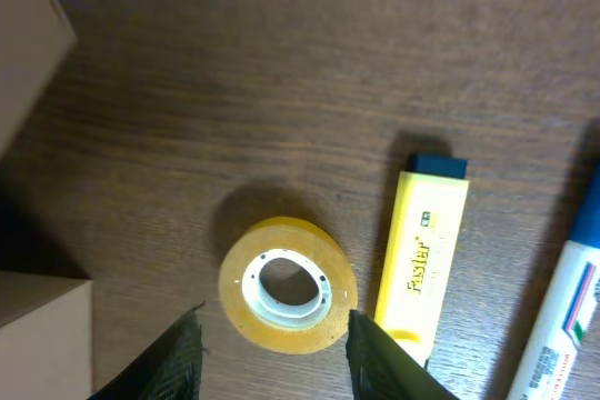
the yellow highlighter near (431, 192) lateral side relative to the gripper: right
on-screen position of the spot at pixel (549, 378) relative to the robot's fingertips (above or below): below
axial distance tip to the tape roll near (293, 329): 0.043 metres
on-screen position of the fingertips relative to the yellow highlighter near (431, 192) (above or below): below
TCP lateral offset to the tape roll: right by 0.007 metres
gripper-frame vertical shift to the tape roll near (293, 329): down by 0.041 metres
